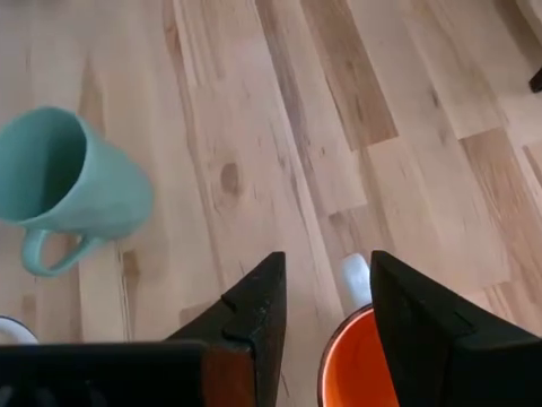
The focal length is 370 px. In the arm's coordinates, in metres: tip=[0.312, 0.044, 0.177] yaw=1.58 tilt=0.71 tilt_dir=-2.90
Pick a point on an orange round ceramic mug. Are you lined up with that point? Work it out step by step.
Orange round ceramic mug: at (353, 377)
Going straight down, the gripper lands at: (359, 306)
Gap right in the image ≈ -0.001 m
Gap up in the image ≈ -0.041 m
Image right, in the arm's axes = (cos(yaw), sin(yaw)) = (cos(1.58), sin(1.58)) = (-0.009, 1.000)
Image up, in the arm's axes = (-sin(yaw), cos(yaw)) = (-1.000, -0.009)
Move = gap right × image right + gap up × image up = -0.001 × (-0.009, 1.000) + (-0.041) × (-1.000, -0.009) = (0.041, -0.001) m
Goal = tip + move = (0.312, 0.044) + (0.041, -0.001) = (0.353, 0.043) m
Length of the move = √(0.041² + (-0.001)²) = 0.041 m
Lined up (within 0.02 m)? 0.041 ≥ 0.02, so no
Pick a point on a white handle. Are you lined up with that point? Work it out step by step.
White handle: at (2, 323)
Going straight down, the gripper lands at: (359, 306)
Gap right in the image ≈ -0.255 m
Gap up in the image ≈ -0.015 m
Image right, in the arm's axes = (cos(yaw), sin(yaw)) = (cos(1.58), sin(1.58)) = (-0.009, 1.000)
Image up, in the arm's axes = (-sin(yaw), cos(yaw)) = (-1.000, -0.009)
Move = gap right × image right + gap up × image up = -0.255 × (-0.009, 1.000) + (-0.015) × (-1.000, -0.009) = (0.017, -0.255) m
Goal = tip + move = (0.312, 0.044) + (0.017, -0.255) = (0.329, -0.211) m
Length of the move = √(0.017² + (-0.255)²) = 0.256 m
Lined up (within 0.02 m)? 0.256 ≥ 0.02, so no
